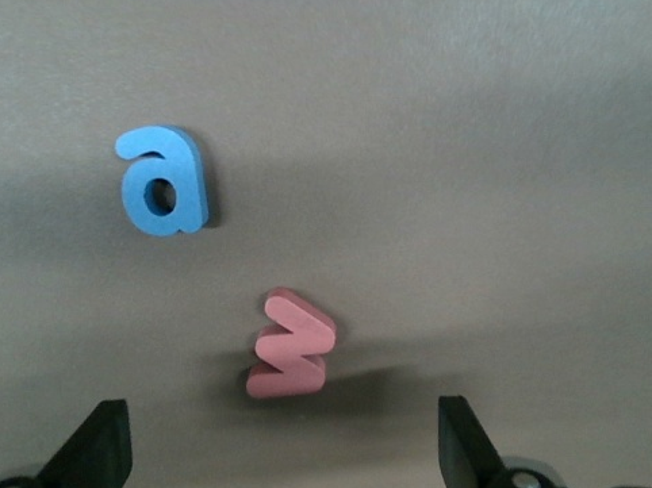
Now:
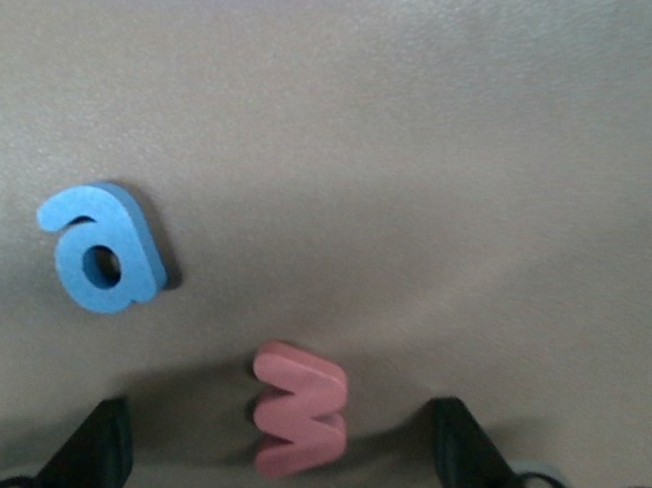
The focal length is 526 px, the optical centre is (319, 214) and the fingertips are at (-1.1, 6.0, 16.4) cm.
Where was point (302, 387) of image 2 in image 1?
[300, 328]
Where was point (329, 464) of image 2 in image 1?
[308, 393]
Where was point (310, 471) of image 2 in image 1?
[292, 396]
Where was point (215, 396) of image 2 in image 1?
[227, 321]
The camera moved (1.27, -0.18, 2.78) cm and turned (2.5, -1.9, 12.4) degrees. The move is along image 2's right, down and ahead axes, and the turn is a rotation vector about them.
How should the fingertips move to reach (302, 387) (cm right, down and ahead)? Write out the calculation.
Match in image 1: (300, 328)
Lens distortion: small
Corrected for the turn = (300, 328) rotated by (-2.5, 1.9, -12.4) degrees = (345, 352)
Parallax in x = 345 - 302 = 43 px
Pixels from centre = 345 - 319 = 26 px
Depth = (focal length * move right - pixels from centre * move ahead) / parallax = (526 * 1.27 - 26 * 2.78) / 43 = (668.02 - 72.28) / 43 = 595.74 / 43 = 13.9 cm
Right of the camera = (x - centre x) * depth / focal length = (302 - 319) * 13.9 / 526 = -0.4 cm
Down from the camera = (y - centre y) * depth / focal length = (387 - 214) * 13.9 / 526 = 4.6 cm
From the fingertips = (right, down, depth) - fingertips = (-0.4, 4.6, 13.9) - (-1.1, 6.0, 16.4) = (0.7, -1.4, -2.5) cm
If I closed now, would that point be between the fingertips? maybe
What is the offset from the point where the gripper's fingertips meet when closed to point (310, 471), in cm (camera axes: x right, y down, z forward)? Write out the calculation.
Match in image 1: (292, 396)
Lens distortion: small
Corrected for the turn = (292, 396) rotated by (-2.5, 1.9, -12.4) degrees = (352, 422)
Parallax in y = 422 - 471 = -49 px
Pixels from centre = 422 - 214 = 208 px
Depth = (focal length * move down - pixels from centre * move ahead) / parallax = (526 * (-0.18) - 208 * 2.78) / (-49) = (-94.68 - 578.24) / (-49) = -672.92 / (-49) = 13.7 cm
Right of the camera = (x - centre x) * depth / focal length = (310 - 319) * 13.7 / 526 = -0.2 cm
Down from the camera = (y - centre y) * depth / focal length = (471 - 214) * 13.7 / 526 = 6.7 cm
From the fingertips = (right, down, depth) - fingertips = (-0.2, 6.7, 13.7) - (-1.1, 6.0, 16.4) = (0.9, 0.7, -2.7) cm
If I closed now, would that point be between the fingertips? maybe
